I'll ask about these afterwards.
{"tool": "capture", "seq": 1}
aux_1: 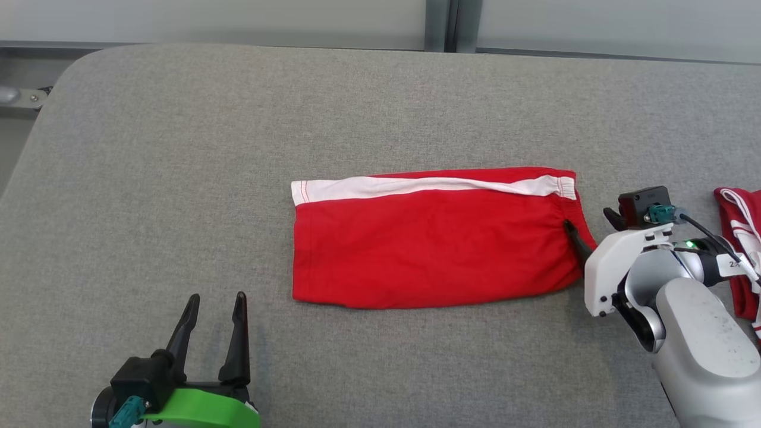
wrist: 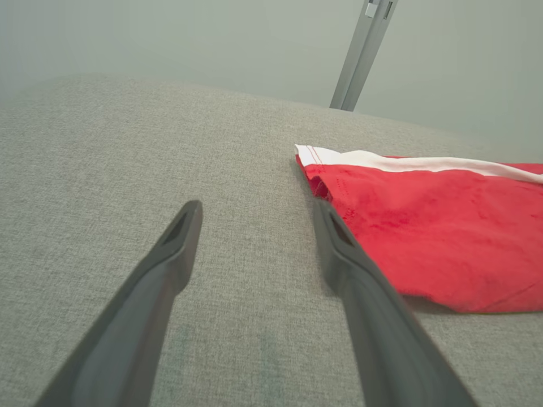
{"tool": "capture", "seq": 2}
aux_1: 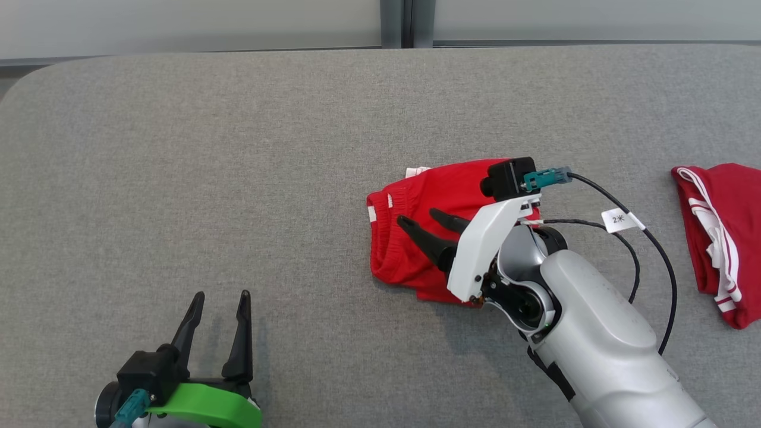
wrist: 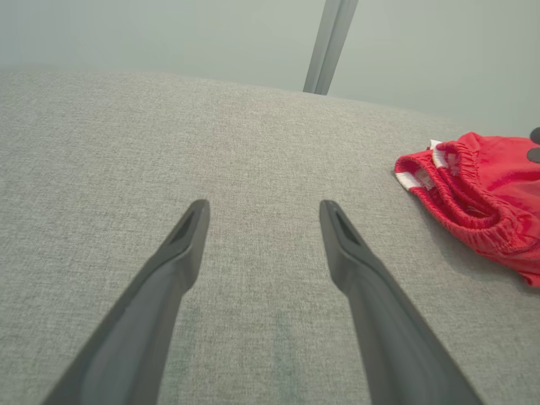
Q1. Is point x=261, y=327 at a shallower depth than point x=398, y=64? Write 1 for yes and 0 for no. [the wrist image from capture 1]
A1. 1

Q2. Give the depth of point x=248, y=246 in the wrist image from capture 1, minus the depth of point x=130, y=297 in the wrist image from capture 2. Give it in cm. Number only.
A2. 12.4

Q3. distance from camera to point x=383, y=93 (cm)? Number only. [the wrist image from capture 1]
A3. 71.8

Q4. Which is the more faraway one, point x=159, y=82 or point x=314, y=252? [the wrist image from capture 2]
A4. point x=159, y=82

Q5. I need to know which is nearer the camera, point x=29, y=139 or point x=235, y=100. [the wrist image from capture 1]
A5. point x=29, y=139

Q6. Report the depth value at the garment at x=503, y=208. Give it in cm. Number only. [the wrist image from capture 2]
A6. 18.1

